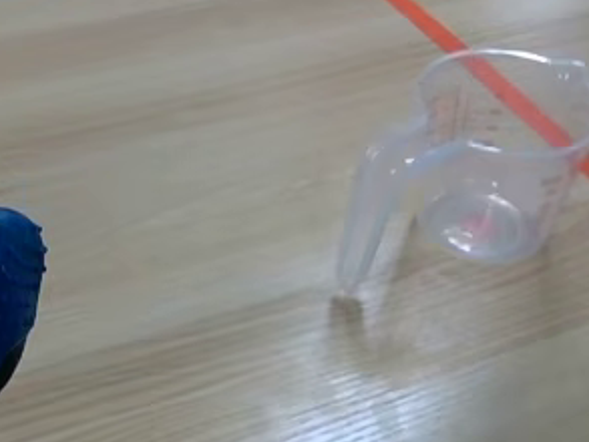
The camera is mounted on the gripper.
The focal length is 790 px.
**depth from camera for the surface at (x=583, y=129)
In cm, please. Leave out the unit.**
40.3

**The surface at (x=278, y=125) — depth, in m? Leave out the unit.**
0.521

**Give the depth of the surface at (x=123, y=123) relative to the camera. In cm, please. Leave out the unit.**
51.7

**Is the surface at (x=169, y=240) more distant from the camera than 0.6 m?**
No.

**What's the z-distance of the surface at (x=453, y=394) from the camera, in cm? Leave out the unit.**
36.5

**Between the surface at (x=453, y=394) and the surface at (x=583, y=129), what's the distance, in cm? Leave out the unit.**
15.1

